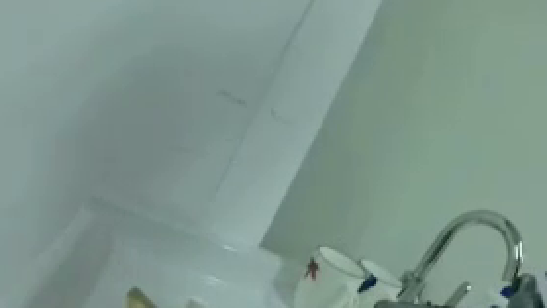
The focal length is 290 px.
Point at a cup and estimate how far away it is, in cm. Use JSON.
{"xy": [332, 277], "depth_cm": 36.3}
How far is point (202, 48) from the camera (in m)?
0.370
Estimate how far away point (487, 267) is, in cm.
78.1
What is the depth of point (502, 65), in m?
0.658
